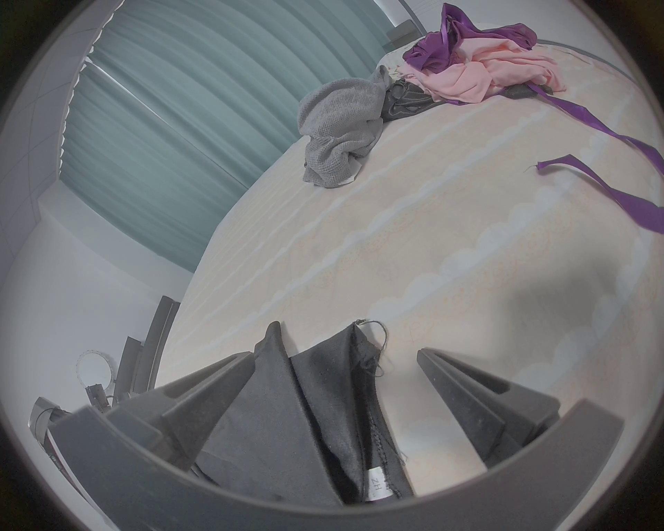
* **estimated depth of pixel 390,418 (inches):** 3.1
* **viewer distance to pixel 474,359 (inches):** 2.7
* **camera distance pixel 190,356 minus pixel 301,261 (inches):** 4.7
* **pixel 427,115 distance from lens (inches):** 8.1
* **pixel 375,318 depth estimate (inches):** 4.6
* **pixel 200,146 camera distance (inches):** 42.8
